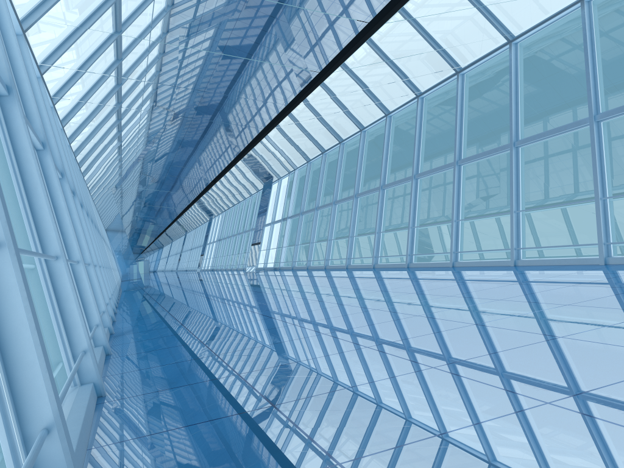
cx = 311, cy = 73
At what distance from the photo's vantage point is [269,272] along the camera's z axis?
21.3 m

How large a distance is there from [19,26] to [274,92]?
4.36 metres

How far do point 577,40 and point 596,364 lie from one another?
2241 inches

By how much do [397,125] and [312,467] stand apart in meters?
41.4

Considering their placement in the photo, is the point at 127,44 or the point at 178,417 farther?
the point at 127,44

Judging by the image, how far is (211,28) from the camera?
7462 mm

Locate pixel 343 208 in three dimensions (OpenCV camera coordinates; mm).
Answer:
(2243, 9642, 36883)

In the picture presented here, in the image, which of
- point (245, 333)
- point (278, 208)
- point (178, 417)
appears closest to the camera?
point (178, 417)

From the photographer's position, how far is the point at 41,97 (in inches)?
306

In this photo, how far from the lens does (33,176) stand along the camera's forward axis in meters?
3.85

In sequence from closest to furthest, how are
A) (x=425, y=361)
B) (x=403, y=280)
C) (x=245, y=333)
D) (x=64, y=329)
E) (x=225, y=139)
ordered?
(x=425, y=361) → (x=64, y=329) → (x=245, y=333) → (x=403, y=280) → (x=225, y=139)

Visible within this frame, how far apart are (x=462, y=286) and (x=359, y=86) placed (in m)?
4.62

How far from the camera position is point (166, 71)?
9.18 m

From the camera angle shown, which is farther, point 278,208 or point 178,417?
point 278,208

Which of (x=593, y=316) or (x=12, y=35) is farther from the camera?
(x=12, y=35)

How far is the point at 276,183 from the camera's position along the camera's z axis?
83.3 feet

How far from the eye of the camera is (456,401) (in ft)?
8.13

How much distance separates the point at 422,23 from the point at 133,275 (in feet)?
63.8

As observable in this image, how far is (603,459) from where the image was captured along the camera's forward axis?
5.61 feet

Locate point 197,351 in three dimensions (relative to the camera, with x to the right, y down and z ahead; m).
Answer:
(-1.06, 2.58, 4.77)

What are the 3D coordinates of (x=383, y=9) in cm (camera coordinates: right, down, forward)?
(96, -86, 695)

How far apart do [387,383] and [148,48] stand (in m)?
6.52

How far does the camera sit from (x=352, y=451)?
2047mm
